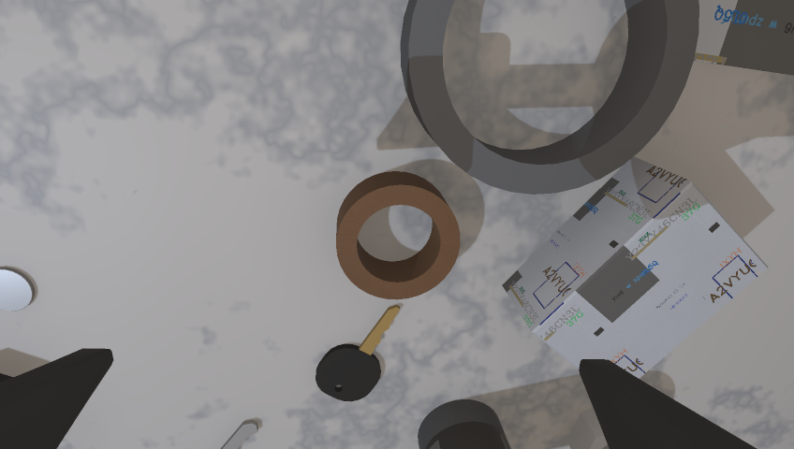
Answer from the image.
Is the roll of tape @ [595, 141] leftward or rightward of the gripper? right
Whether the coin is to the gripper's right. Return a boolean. false
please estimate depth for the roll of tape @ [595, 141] approximately 18.2 cm
